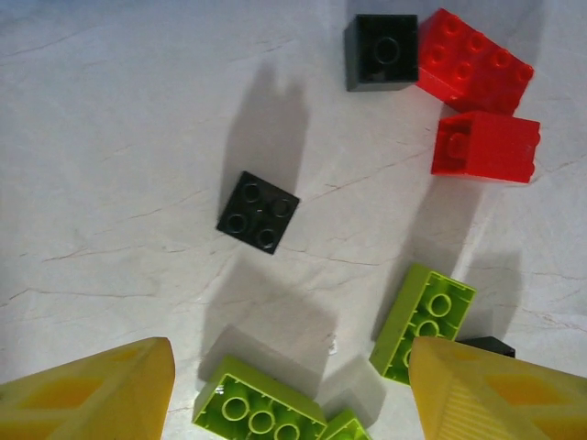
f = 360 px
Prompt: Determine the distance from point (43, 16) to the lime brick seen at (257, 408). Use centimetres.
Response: Somewhere around 21.5 cm.

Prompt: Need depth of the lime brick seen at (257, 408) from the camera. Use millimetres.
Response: It's roughly 184 mm from the lens.

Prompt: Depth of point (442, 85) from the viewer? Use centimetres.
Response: That's 18.7 cm.

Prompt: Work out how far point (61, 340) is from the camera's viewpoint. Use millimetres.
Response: Roughly 183 mm from the viewpoint.

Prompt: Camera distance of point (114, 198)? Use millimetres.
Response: I'd estimate 180 mm.

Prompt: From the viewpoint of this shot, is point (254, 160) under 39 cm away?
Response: yes

